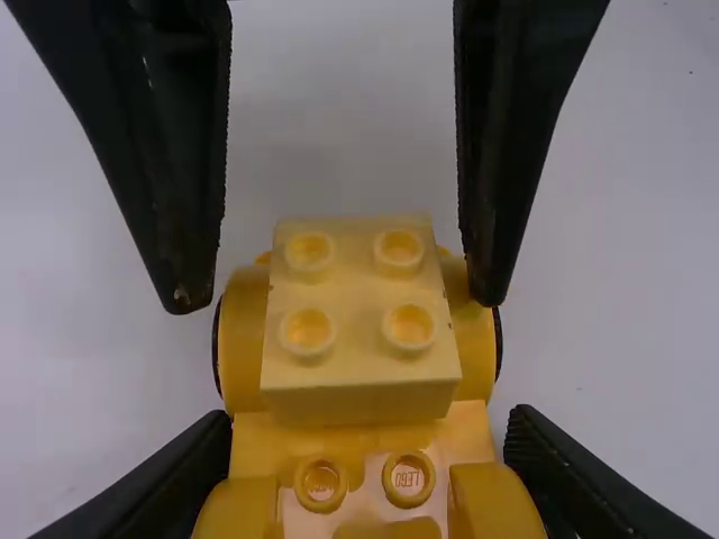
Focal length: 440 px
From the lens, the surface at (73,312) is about 0.12 meters away.
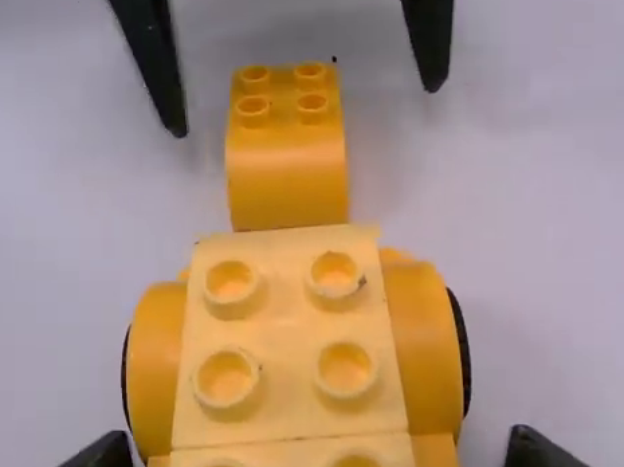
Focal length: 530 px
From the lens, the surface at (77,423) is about 0.11 meters away.
